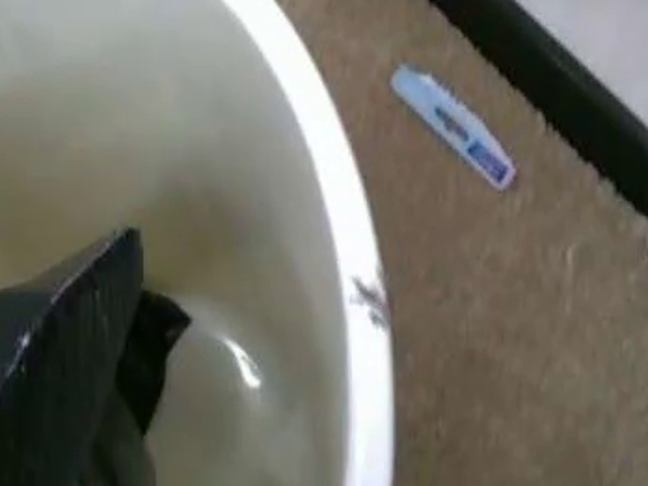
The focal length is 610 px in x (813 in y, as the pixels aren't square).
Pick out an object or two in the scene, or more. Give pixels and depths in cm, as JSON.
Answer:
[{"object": "small blue-and-white tube", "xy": [453, 127], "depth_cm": 45.6}]

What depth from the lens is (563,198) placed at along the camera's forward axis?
0.436 m

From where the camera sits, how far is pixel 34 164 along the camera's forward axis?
23.5 cm

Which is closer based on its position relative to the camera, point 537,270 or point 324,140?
point 324,140

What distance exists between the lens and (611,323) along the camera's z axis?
16.12 inches

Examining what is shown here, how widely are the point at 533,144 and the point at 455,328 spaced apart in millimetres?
123

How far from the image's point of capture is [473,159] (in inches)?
17.67

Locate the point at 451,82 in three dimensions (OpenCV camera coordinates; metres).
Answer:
(0.099, -0.093, 0.466)

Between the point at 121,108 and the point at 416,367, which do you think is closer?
the point at 121,108

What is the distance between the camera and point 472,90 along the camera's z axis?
0.463 m

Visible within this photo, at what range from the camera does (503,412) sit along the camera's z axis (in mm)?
402

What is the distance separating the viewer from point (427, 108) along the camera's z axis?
460 millimetres

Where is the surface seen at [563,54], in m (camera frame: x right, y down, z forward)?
(0.164, -0.097, 0.410)

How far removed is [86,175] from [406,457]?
25.2 cm

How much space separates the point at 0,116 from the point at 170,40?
0.247 feet

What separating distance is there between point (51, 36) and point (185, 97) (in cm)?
4.7

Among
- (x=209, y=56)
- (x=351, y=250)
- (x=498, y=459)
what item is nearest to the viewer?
(x=351, y=250)

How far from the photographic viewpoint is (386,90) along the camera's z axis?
18.42 inches
